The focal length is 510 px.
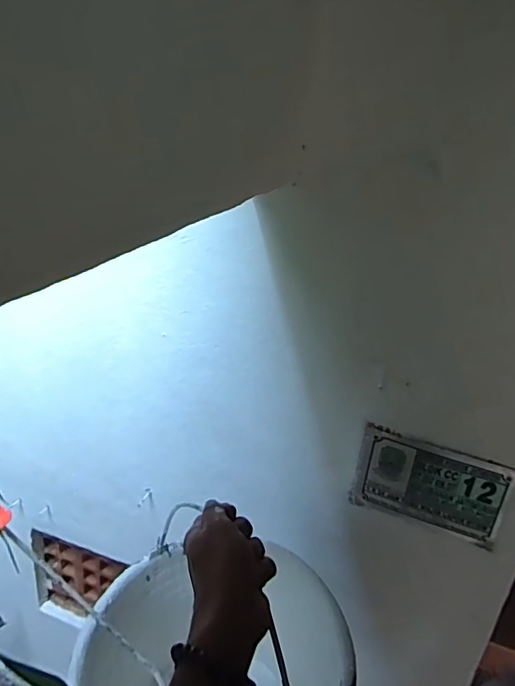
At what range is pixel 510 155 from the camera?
0.658 meters

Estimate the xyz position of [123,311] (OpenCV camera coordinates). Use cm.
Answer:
(-24.8, -5.9, 95.5)

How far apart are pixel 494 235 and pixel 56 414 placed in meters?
0.926

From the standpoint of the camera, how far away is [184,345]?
0.942 metres

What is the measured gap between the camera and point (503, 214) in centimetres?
69.3

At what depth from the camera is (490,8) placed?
604mm

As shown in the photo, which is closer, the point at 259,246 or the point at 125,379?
the point at 259,246

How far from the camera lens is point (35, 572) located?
1.411m

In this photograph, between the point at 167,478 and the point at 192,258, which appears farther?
the point at 167,478

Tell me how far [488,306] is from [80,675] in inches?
26.89

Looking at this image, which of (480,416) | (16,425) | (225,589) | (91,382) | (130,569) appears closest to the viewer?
(225,589)

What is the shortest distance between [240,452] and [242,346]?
21.0cm

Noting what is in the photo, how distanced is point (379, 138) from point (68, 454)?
921mm

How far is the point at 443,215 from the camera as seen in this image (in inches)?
29.17

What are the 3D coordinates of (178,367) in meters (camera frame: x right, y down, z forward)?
(-0.148, 0.046, 0.969)

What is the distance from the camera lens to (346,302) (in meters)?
0.817

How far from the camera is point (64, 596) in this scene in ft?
4.684

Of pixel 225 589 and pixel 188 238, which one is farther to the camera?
pixel 188 238

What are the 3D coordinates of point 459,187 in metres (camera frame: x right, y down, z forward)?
(0.289, -0.223, 0.716)

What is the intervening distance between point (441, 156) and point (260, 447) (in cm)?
57.4

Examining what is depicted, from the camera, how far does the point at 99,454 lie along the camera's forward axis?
1140 millimetres

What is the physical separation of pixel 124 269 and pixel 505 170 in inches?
24.45

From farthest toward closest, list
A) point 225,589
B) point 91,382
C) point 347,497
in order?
1. point 91,382
2. point 347,497
3. point 225,589
